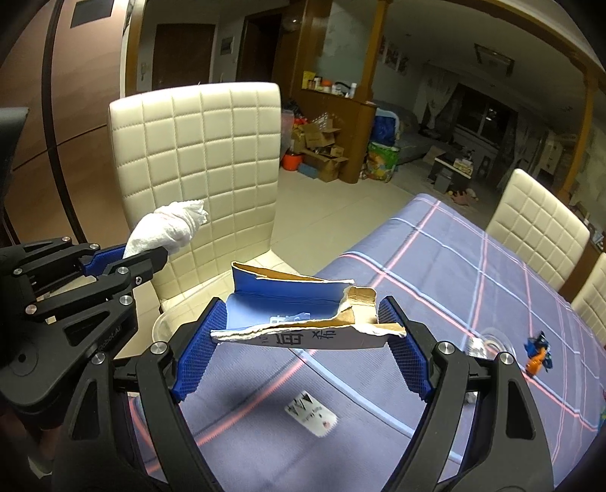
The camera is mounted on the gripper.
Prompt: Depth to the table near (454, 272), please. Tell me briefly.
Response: Somewhere near 0.33 m.

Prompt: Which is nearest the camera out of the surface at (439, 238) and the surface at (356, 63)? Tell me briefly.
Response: Looks like the surface at (439, 238).

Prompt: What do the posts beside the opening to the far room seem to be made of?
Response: Wood

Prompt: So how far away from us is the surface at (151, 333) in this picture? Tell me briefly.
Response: 0.86 m.

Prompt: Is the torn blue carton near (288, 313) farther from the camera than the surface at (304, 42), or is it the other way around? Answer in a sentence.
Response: The surface at (304, 42) is further away.

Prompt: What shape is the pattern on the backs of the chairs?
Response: The pattern is a grid of small squares.

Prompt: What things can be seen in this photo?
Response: A torn box held in a gripper, a second gripper holding something white, a cloth-covered table, cream chairs, a small blue and orange object, and a living area with boxes and bags behind.

